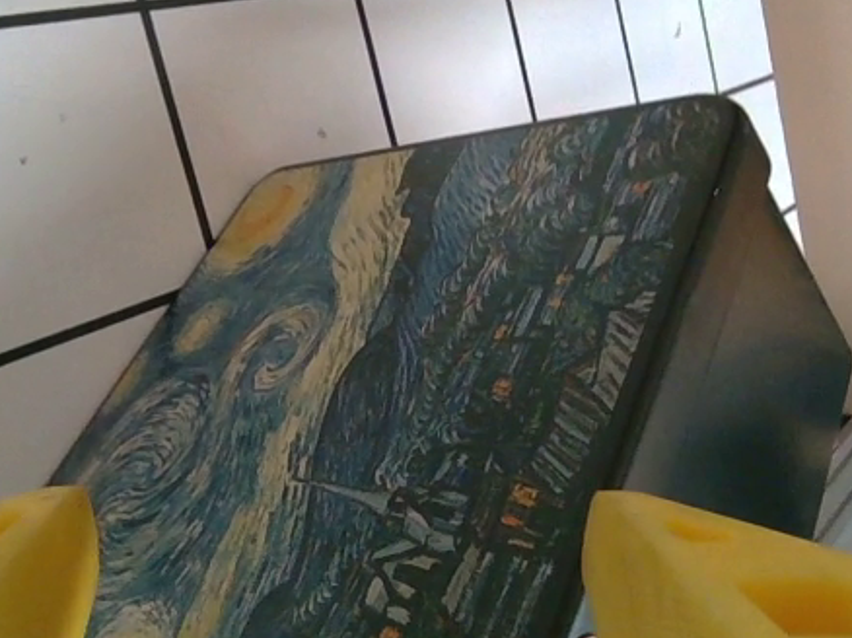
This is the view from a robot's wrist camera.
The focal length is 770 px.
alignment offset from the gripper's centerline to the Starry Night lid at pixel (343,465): right: 0.1 centimetres, then down: 3.7 centimetres
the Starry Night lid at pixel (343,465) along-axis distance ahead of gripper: 5.2 centimetres
